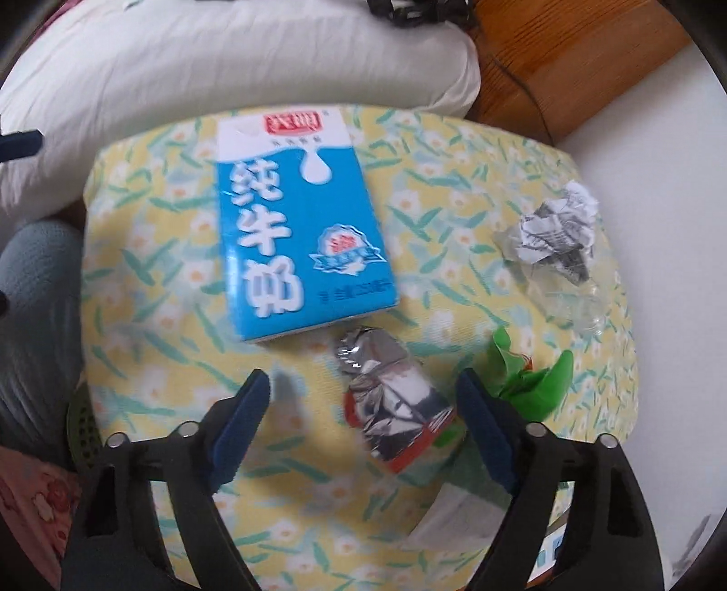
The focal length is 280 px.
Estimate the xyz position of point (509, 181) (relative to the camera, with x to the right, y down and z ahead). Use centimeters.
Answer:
(12.7, -10.2, 20.3)

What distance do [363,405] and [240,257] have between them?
0.076 m

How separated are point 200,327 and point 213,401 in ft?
0.123

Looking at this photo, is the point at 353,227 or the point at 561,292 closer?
the point at 353,227

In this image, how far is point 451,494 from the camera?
0.408 ft

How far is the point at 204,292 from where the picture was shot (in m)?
0.126

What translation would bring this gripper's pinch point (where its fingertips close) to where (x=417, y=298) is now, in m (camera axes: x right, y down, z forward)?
(0.030, -0.037, 0.030)

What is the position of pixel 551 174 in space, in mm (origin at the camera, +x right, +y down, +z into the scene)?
(203, -134, 229)

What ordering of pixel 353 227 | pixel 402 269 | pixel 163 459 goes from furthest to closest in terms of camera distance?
pixel 402 269, pixel 353 227, pixel 163 459

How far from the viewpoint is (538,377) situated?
116mm

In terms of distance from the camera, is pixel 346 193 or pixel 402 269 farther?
pixel 402 269

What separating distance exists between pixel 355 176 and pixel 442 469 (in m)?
0.168

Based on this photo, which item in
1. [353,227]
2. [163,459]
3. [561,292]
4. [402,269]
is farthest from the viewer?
[561,292]

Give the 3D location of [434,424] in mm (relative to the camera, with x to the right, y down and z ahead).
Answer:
(30, 52, 107)

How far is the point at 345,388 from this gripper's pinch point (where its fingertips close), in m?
0.016

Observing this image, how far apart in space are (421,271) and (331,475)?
0.413 ft

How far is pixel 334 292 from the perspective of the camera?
10.2cm

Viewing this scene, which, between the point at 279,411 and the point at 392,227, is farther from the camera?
the point at 392,227

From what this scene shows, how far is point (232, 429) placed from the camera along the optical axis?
0.073 meters

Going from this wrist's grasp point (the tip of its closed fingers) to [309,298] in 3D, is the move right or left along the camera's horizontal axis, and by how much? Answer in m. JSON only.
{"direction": "left", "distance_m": 0.020}

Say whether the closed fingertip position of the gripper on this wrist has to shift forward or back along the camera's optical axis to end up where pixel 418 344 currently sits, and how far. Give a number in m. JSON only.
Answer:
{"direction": "forward", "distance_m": 0.025}

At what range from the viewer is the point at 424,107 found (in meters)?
0.219

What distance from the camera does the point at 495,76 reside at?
19.9 centimetres

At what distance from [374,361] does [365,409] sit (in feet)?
0.071

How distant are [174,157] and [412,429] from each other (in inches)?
7.89

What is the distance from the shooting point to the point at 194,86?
130mm

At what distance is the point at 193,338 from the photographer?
0.396 ft
